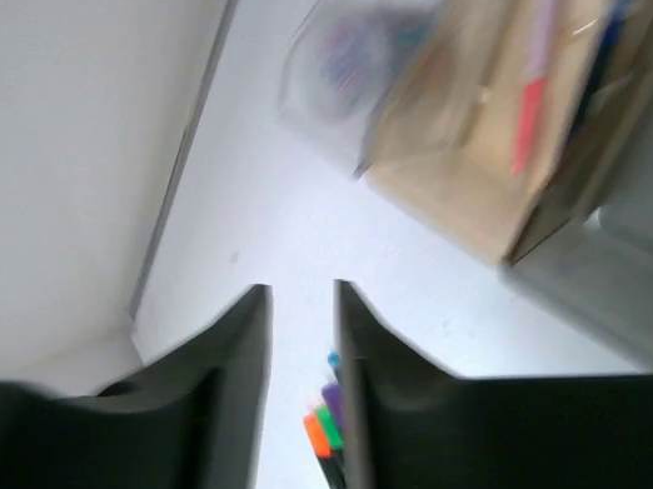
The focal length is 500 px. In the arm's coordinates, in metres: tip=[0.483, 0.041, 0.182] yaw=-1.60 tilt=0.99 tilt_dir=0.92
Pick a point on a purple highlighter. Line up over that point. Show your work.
Purple highlighter: at (330, 388)
Where the gripper would land: (496, 217)
Offset right in the image ≈ -0.158 m
Offset up in the image ≈ -0.207 m
Image right, in the arm's axes = (cos(yaw), sin(yaw)) = (cos(-1.60), sin(-1.60)) = (-0.029, -1.000)
Image up, in the arm's axes = (-sin(yaw), cos(yaw)) = (1.000, -0.029)
Move = offset right × image right + offset up × image up = -0.158 × (-0.029, -1.000) + (-0.207) × (1.000, -0.029) = (-0.202, 0.164) m
Goal = tip + move = (0.483, 0.041) + (-0.202, 0.164) = (0.281, 0.205) m
Distance to move = √((-0.202)² + 0.164²) = 0.260 m
Already lined up (within 0.02 m)? 0.260 ≥ 0.02, so no
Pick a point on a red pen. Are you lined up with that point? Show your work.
Red pen: at (547, 5)
Where the gripper would land: (496, 217)
Offset right in the image ≈ -0.012 m, ignoring height (the point only appears right of the landing spot because of the viewpoint)
Offset up in the image ≈ 0.085 m
Image right, in the arm's axes = (cos(yaw), sin(yaw)) = (cos(-1.60), sin(-1.60)) = (-0.029, -1.000)
Image up, in the arm's axes = (-sin(yaw), cos(yaw)) = (1.000, -0.029)
Move = offset right × image right + offset up × image up = -0.012 × (-0.029, -1.000) + 0.085 × (1.000, -0.029) = (0.085, 0.010) m
Goal = tip + move = (0.483, 0.041) + (0.085, 0.010) = (0.568, 0.051) m
Distance to move = √(0.085² + 0.010²) = 0.086 m
Lined up (within 0.02 m)? 0.086 ≥ 0.02, so no
